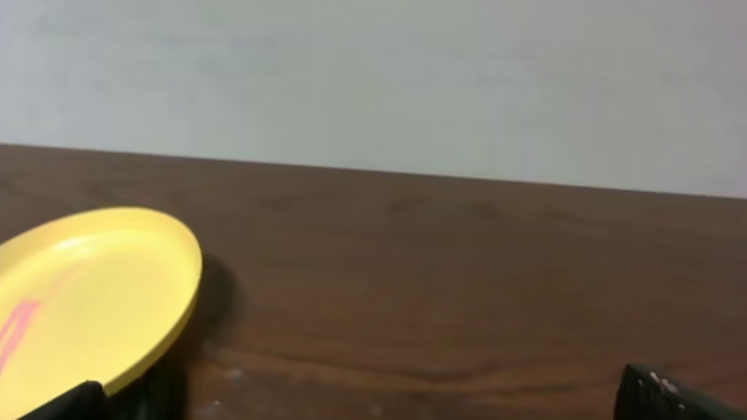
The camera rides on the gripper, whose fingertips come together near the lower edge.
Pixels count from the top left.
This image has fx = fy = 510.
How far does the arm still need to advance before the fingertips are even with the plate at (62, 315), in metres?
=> 0.214
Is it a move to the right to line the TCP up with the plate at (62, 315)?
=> No
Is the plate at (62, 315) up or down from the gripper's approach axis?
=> down
